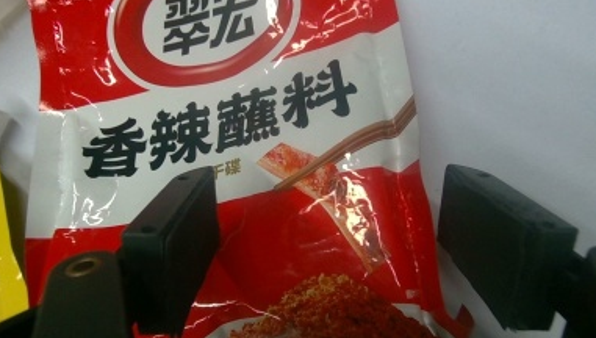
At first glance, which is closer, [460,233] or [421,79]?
[460,233]

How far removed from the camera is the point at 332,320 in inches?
3.68

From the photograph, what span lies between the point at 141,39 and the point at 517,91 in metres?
0.152

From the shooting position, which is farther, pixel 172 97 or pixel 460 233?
pixel 172 97

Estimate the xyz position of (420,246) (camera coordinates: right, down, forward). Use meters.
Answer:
(0.033, 0.021, 0.091)

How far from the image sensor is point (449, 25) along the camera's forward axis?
0.424 feet

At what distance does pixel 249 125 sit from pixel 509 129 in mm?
91

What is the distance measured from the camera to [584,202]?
0.342ft

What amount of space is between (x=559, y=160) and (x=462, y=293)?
0.176 ft

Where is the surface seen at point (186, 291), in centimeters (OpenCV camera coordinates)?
(-2.4, 2.7, 7.4)

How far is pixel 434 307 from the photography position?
9.7 centimetres

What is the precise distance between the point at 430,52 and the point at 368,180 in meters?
0.061

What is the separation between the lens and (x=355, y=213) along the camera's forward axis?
102mm

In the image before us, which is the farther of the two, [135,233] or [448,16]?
[448,16]

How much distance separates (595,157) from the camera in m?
0.107

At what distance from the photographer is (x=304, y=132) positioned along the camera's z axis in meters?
0.119

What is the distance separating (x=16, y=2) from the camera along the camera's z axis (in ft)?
0.585

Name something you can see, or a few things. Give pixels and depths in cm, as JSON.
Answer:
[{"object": "packet", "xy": [235, 132], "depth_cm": 12.8}]
